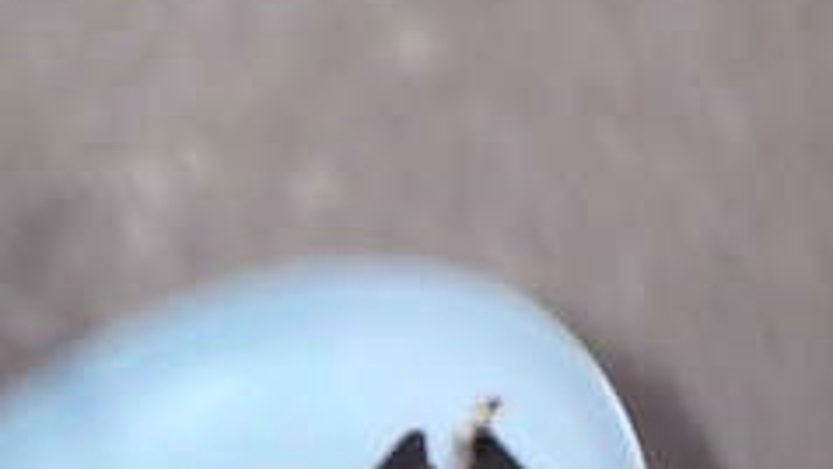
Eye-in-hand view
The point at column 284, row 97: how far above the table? It's 0mm up.
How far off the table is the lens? The camera is at 231mm.
